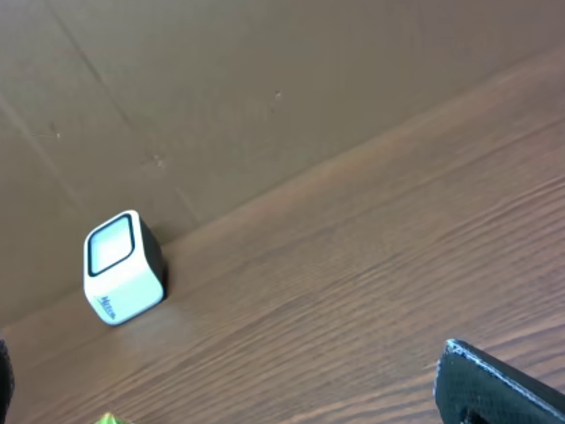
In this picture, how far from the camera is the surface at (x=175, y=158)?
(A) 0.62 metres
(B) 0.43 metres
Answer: (A) 0.62 metres
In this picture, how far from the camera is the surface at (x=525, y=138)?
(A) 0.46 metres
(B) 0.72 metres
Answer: (A) 0.46 metres
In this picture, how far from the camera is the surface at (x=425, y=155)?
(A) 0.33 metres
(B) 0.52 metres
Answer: (B) 0.52 metres
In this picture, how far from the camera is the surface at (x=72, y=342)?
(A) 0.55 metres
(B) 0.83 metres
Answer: (A) 0.55 metres
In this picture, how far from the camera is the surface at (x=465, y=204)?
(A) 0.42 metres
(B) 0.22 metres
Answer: (A) 0.42 metres
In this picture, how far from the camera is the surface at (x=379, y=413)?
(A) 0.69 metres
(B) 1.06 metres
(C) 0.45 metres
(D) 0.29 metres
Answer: (D) 0.29 metres
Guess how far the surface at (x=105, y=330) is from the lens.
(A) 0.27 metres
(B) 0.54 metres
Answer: (B) 0.54 metres
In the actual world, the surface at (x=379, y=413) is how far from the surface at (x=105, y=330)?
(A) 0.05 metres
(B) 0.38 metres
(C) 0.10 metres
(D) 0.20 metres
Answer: (B) 0.38 metres
